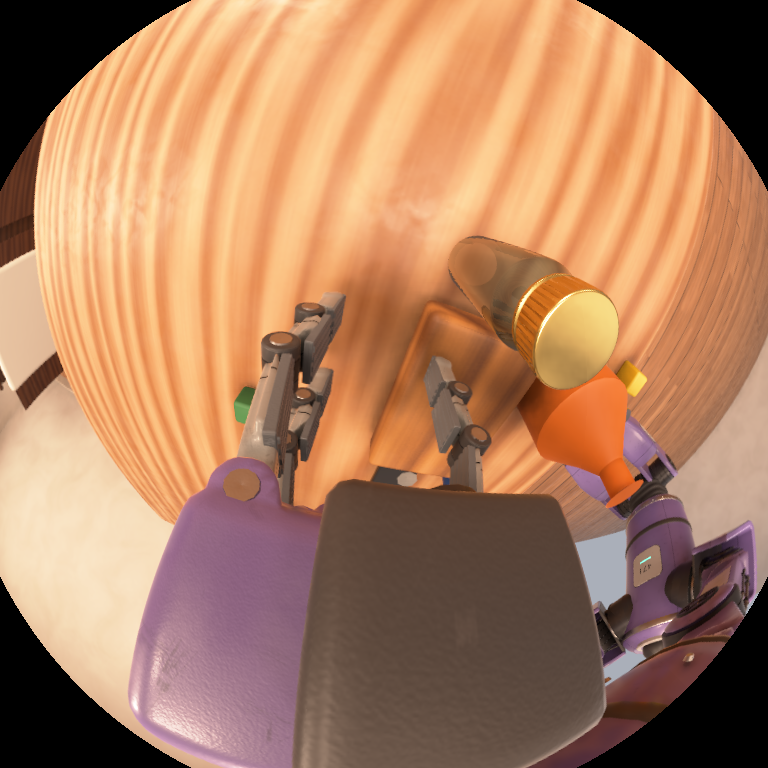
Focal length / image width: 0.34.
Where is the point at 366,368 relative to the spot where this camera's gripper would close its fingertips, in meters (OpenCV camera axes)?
(-0.015, -0.008, 0.079)

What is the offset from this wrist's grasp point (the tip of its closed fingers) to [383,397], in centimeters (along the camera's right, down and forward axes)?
(0.1, 1.9, 9.8)

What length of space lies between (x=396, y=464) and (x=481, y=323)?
0.149 m

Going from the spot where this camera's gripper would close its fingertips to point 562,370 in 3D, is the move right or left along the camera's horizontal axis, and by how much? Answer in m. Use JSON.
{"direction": "right", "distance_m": 0.063}

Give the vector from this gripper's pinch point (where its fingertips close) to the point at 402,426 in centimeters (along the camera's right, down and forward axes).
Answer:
(1.6, 4.1, 5.3)

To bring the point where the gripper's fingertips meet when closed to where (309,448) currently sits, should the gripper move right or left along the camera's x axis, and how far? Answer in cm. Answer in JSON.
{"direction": "left", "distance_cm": 3.9}

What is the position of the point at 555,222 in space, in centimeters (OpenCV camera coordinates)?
(13.5, -12.7, 14.4)

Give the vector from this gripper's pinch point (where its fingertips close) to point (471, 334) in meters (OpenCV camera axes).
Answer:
(0.057, -0.026, 0.003)

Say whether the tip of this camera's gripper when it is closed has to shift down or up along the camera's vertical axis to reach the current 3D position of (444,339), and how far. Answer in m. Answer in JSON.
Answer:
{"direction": "up", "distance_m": 0.022}

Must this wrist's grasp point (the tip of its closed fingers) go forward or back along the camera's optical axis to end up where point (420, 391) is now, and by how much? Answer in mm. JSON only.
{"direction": "forward", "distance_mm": 32}

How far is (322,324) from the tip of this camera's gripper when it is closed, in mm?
58

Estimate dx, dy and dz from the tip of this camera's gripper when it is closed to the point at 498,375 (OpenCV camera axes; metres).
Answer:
(0.084, 0.000, 0.021)

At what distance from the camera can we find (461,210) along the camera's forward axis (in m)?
0.150

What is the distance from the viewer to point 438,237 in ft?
0.535

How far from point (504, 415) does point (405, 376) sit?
92mm

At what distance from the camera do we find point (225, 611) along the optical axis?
0.022 metres

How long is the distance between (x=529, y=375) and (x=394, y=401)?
0.348 ft

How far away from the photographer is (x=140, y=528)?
1.000 metres

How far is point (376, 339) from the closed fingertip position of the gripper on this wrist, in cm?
6.9

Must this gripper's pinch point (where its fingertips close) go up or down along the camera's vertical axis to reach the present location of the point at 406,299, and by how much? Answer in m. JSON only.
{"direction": "up", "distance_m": 0.059}
